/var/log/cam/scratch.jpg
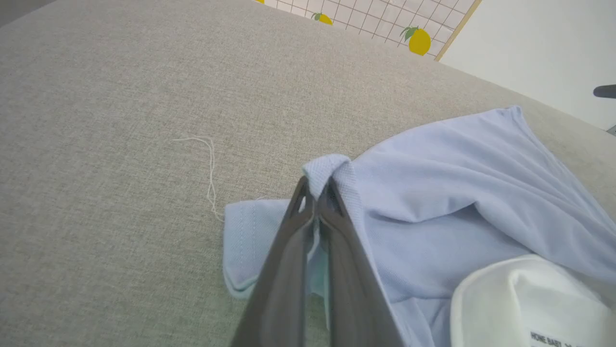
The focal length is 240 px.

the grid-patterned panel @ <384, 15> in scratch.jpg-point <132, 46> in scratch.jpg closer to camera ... point <132, 46> in scratch.jpg
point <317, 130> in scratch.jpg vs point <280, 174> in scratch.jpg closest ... point <280, 174> in scratch.jpg
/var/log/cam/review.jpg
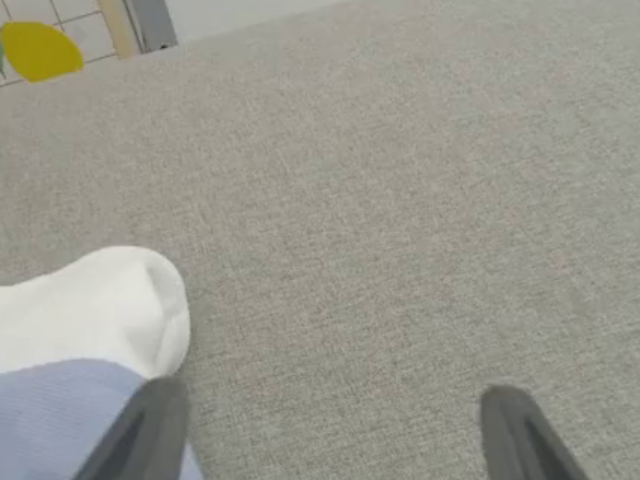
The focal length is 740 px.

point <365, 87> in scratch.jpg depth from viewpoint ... 25.9 centimetres
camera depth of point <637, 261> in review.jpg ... 23.6 centimetres
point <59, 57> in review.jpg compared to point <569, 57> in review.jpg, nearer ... point <569, 57> in review.jpg
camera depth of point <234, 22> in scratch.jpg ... 27.6 centimetres
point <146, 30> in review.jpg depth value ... 104.8 centimetres
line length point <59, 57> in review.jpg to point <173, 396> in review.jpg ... 86.6 centimetres
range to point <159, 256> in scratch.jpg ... 13.1 centimetres
